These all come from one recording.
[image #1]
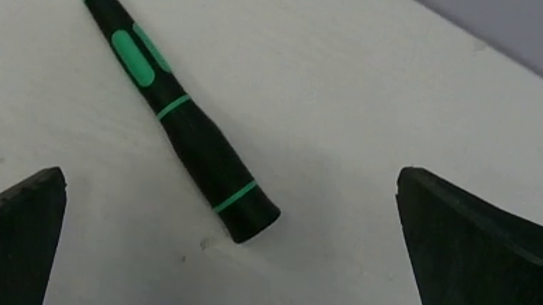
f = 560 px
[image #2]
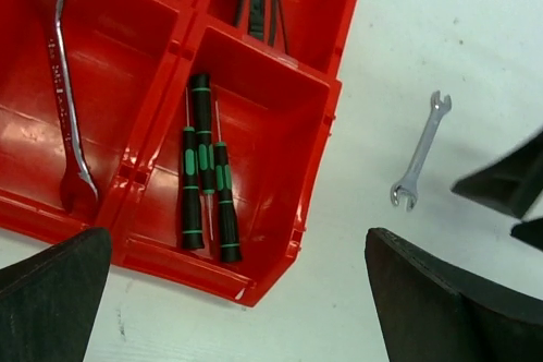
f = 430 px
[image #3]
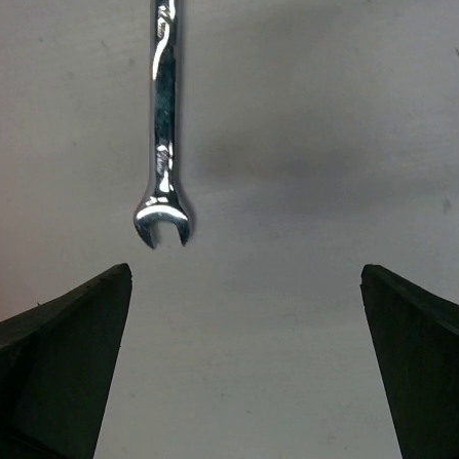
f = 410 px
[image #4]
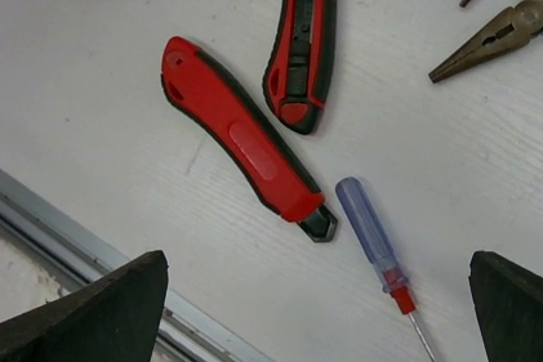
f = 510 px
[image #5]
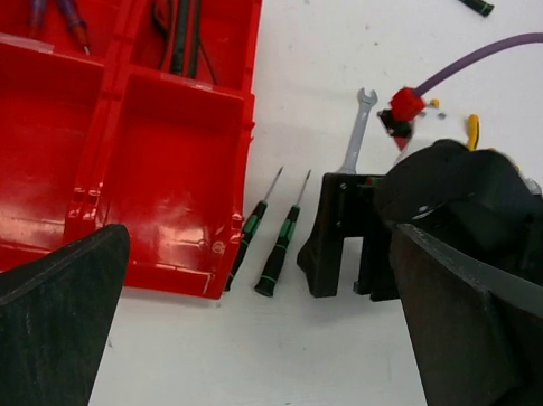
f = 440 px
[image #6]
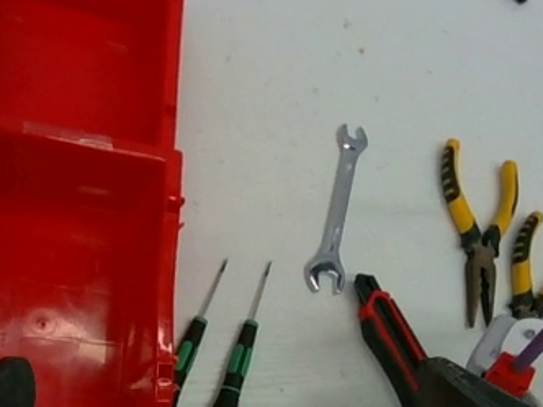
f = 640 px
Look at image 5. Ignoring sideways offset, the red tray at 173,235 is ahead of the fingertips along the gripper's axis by 13.9 cm.
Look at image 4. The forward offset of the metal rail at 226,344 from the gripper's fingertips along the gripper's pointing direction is 6.0 cm.
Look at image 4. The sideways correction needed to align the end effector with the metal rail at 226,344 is 5.9 cm left.
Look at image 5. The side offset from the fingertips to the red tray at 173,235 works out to 8.9 cm left.
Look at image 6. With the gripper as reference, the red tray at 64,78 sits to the left.
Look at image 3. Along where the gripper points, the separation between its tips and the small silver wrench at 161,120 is 7.2 cm.
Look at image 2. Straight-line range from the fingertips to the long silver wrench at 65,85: 19.9 cm.
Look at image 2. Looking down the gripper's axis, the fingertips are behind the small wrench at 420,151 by 22.9 cm.
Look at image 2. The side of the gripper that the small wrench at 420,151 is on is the right.
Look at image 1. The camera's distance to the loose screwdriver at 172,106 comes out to 17.8 cm.
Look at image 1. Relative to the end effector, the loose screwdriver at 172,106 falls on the left.
